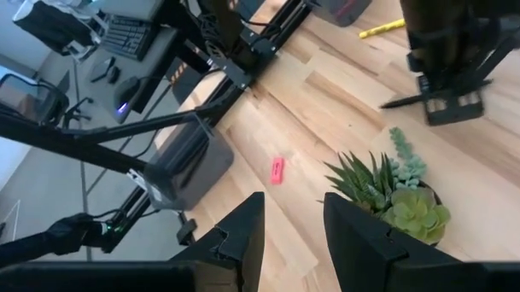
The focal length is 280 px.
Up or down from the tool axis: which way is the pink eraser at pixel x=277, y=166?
down

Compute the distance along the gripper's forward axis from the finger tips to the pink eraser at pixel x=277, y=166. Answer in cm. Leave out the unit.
39.2

